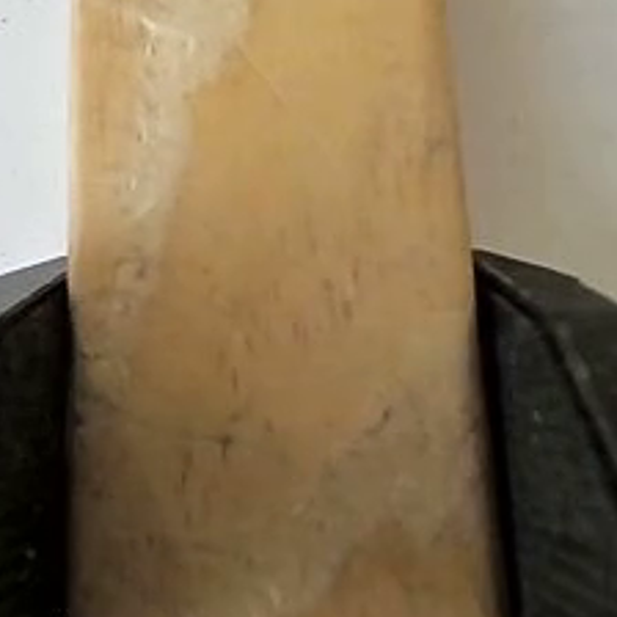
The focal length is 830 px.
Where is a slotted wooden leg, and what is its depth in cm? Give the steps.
Position in the image: (260, 117)
Edge pixels: (72, 168), (458, 168)
Apparent size = 458 − 72 = 386 px
True size ≈ 3.9 cm
Distance from the camera = focal length × true size / apparent size = 830 × 3.9 / 386 = 8.4 cm
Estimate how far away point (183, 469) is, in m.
0.077
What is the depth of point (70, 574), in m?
0.076
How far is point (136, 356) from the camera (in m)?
0.080
